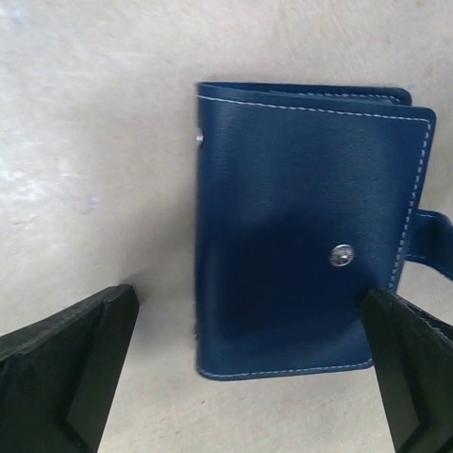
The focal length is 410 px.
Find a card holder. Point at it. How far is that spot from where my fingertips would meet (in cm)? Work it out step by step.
Where the fingertips would meet: pixel (248, 296), depth ≈ 14.8 cm
Card holder: pixel (315, 226), depth ≈ 13.5 cm
Ahead = object depth − fingertip depth = 13.5 − 14.8 = -1.3 cm
Right of the fingertips ≈ 2.3 cm
Down from the fingertips ≈ -2.6 cm
Total distance = √(ahead² + right² + down²) = √((-1.3)² + 2.3² + (-2.6)²) = 3.7 cm
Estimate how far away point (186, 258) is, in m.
0.150
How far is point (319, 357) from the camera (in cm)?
15.7
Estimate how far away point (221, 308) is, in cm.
14.1
